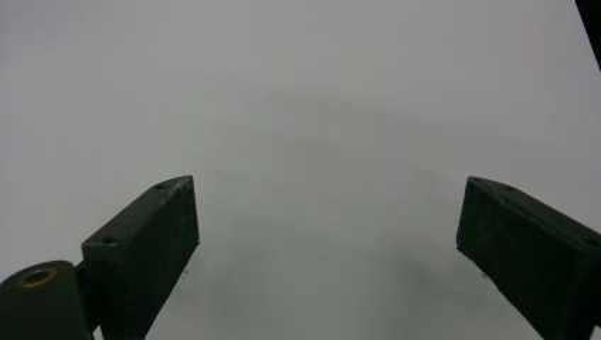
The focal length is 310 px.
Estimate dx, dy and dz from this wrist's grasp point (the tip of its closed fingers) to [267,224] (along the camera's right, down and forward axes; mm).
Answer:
(-21, 14, 6)

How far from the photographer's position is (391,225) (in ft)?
0.398

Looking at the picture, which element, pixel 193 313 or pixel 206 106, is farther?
pixel 206 106

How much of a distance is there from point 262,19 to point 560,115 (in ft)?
0.558

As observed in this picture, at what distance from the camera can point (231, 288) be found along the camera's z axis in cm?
10.6

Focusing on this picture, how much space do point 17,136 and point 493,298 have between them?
0.200m

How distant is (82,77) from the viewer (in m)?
0.149

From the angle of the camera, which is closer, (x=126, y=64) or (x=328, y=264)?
(x=328, y=264)

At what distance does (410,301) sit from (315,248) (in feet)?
0.124

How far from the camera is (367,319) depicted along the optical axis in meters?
0.104

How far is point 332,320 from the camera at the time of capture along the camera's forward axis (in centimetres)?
10.3

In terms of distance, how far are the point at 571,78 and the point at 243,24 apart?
0.190 m

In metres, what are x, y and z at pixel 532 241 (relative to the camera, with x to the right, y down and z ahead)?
(0.052, 0.016, 0.068)

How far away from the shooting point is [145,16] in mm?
177

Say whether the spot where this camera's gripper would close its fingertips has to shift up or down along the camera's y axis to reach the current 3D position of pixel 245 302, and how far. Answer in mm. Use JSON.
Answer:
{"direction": "down", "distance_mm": 38}

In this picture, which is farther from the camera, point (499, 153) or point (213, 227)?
point (499, 153)

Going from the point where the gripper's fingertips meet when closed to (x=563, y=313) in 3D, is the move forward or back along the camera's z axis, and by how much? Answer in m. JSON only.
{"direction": "back", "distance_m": 0.050}

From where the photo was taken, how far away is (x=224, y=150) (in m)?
0.133

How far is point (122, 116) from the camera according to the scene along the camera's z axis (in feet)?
0.456

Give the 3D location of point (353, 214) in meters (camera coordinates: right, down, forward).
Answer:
(0.021, 0.018, 0.123)

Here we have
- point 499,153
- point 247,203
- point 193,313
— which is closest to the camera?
point 193,313

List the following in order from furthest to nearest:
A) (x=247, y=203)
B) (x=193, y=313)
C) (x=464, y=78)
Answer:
(x=464, y=78)
(x=247, y=203)
(x=193, y=313)

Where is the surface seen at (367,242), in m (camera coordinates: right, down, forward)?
(0.026, 0.028, 0.117)

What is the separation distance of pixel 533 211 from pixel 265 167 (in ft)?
0.301

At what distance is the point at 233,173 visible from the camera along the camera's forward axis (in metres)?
0.128

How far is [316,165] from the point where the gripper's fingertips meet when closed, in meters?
0.022

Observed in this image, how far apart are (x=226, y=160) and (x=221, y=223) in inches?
1.10
